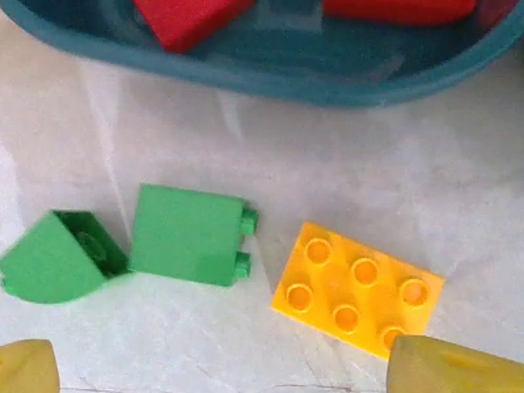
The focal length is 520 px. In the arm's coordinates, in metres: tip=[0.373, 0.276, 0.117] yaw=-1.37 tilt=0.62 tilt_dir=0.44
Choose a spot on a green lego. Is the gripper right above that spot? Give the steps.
Green lego: at (189, 233)
Spot straight below the gripper: (265, 303)
Gap right in the image ≈ -0.025 m
Gap up in the image ≈ 0.026 m
Image right, in the arm's axes = (cos(yaw), sin(yaw)) = (cos(-1.37), sin(-1.37)) = (0.199, -0.980)
Image up, in the arm's axes = (-sin(yaw), cos(yaw)) = (0.980, 0.199)
Move = gap right × image right + gap up × image up = -0.025 × (0.199, -0.980) + 0.026 × (0.980, 0.199) = (0.021, 0.030) m
Goal = tip + move = (0.373, 0.276) + (0.021, 0.030) = (0.394, 0.306) m
Distance to move = √(0.021² + 0.030²) = 0.037 m
Lined up (within 0.02 m)? 0.037 ≥ 0.02, so no
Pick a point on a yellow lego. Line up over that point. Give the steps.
Yellow lego: at (343, 287)
Spot straight below the gripper: (265, 303)
Gap right in the image ≈ 0.027 m
Gap up in the image ≈ 0.007 m
Image right, in the arm's axes = (cos(yaw), sin(yaw)) = (cos(-1.37), sin(-1.37)) = (0.199, -0.980)
Image up, in the arm's axes = (-sin(yaw), cos(yaw)) = (0.980, 0.199)
Move = gap right × image right + gap up × image up = 0.027 × (0.199, -0.980) + 0.007 × (0.980, 0.199) = (0.012, -0.025) m
Goal = tip + move = (0.373, 0.276) + (0.012, -0.025) = (0.385, 0.251) m
Distance to move = √(0.012² + (-0.025)²) = 0.028 m
Lined up already (within 0.02 m)? 0.028 ≥ 0.02, so no
